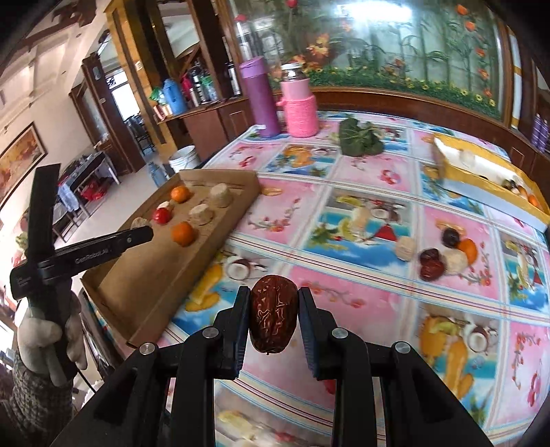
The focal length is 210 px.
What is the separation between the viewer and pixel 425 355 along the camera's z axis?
0.13 meters

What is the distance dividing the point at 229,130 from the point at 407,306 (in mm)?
1614

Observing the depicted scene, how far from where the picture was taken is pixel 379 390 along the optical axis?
0.11 meters

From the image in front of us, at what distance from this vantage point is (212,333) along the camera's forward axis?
0.08 meters

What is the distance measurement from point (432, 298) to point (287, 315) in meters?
0.17

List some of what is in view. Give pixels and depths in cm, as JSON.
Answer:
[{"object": "date", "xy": [272, 309], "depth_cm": 10.2}, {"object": "worktop", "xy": [344, 303], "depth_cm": 19.3}]

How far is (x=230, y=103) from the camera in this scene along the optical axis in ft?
4.22

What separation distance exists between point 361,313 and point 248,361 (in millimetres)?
117

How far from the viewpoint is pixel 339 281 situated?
0.691ft

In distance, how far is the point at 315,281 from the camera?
0.22 metres

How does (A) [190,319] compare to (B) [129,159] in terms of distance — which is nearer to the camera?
(A) [190,319]

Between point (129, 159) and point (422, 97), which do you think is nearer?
point (422, 97)

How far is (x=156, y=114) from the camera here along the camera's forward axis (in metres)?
1.60

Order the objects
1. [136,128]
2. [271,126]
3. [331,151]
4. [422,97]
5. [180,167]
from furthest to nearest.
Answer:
[136,128], [180,167], [422,97], [271,126], [331,151]

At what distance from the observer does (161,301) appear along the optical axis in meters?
0.19

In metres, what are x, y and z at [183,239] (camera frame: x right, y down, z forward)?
(-0.126, 0.003, 0.283)

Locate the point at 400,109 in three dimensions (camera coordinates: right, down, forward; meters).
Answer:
(0.734, -0.733, 0.875)

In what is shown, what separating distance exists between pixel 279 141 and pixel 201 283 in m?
0.40
